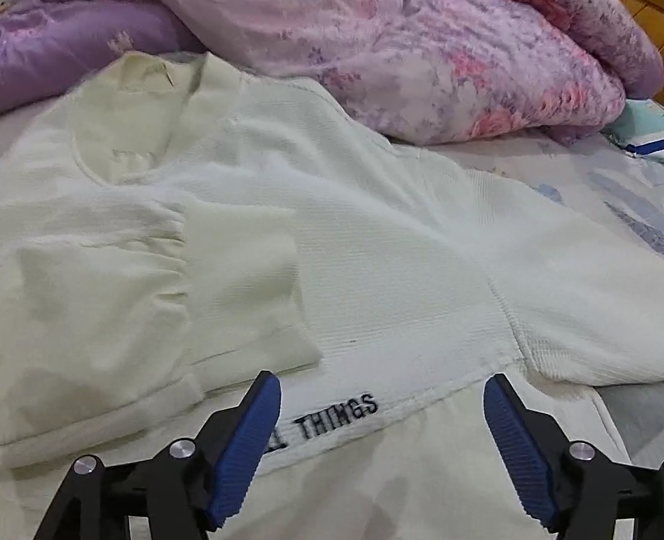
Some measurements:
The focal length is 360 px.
The large cream sweater near <371, 272> closer than the spot at <596, 212>?
a. Yes
b. No
a
Which of these two is further from the camera: the teal striped pillow near <659, 130>, the spot at <620, 26>?
a. the teal striped pillow near <659, 130>
b. the spot at <620, 26>
a
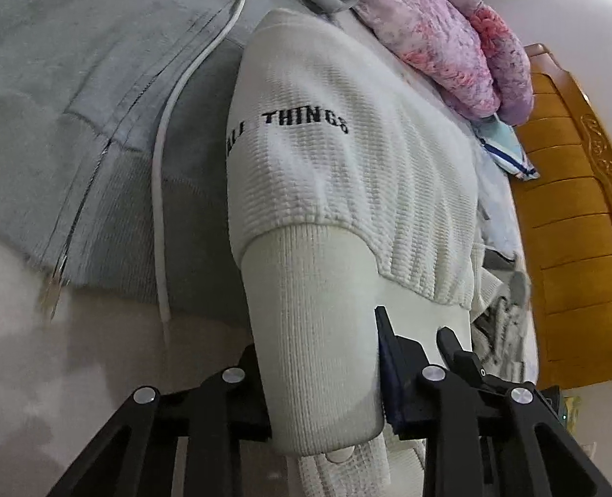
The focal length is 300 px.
The pink fuzzy blanket near <445, 26> closer than the spot at <242, 308>?
a. No
b. Yes
a
Which of these two is further from the camera: the spot at <302, 298>, the spot at <566, 177>?
a. the spot at <566, 177>
b. the spot at <302, 298>
a
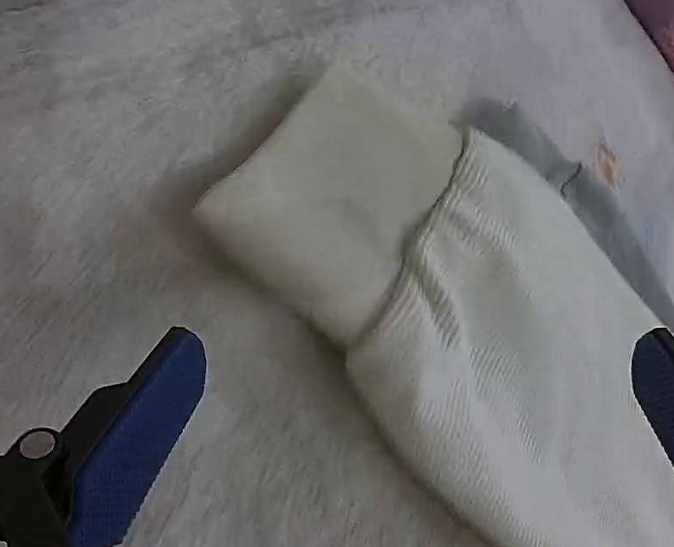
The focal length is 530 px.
The spot at <139, 244> closer than the spot at <584, 519>?
a. No
b. Yes
b
Which of these two is further from the camera: the spot at <116, 258>, the spot at <580, 100>?
a. the spot at <580, 100>
b. the spot at <116, 258>
a
